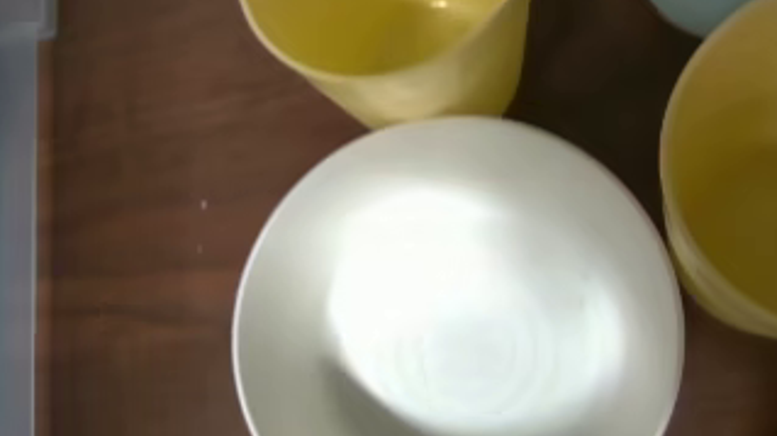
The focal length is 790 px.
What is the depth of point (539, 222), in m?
0.241
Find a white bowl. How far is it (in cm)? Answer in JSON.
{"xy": [456, 325], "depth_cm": 25.2}
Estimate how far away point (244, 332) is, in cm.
22.6
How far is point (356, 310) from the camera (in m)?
0.261
